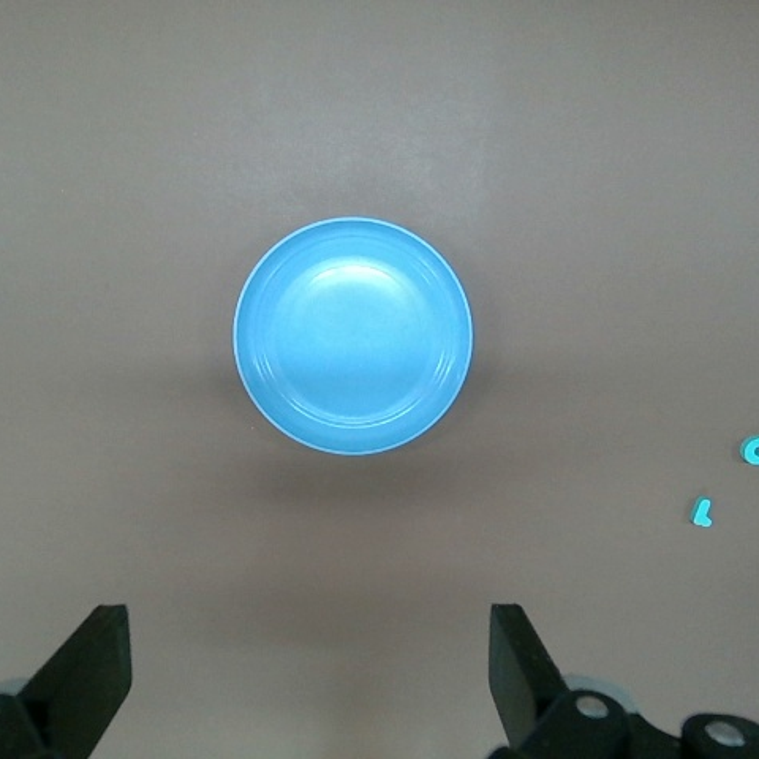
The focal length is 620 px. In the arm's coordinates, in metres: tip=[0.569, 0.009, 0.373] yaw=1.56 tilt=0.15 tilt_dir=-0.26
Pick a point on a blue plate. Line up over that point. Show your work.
Blue plate: at (353, 315)
Spot straight below the gripper: (353, 356)
Gap right in the image ≈ 0.001 m
Gap up in the image ≈ 0.035 m
Image right, in the arm's axes = (cos(yaw), sin(yaw)) = (cos(1.56), sin(1.56)) = (0.011, 1.000)
Image up, in the arm's axes = (-sin(yaw), cos(yaw)) = (-1.000, 0.011)
Move = gap right × image right + gap up × image up = 0.001 × (0.011, 1.000) + 0.035 × (-1.000, 0.011) = (-0.035, 0.001) m
New position = tip + move = (0.569, 0.009) + (-0.035, 0.001) = (0.534, 0.010) m
Distance to move = √((-0.035)² + 0.001²) = 0.035 m
Already lined up (within 0.02 m)? 0.035 ≥ 0.02, so no
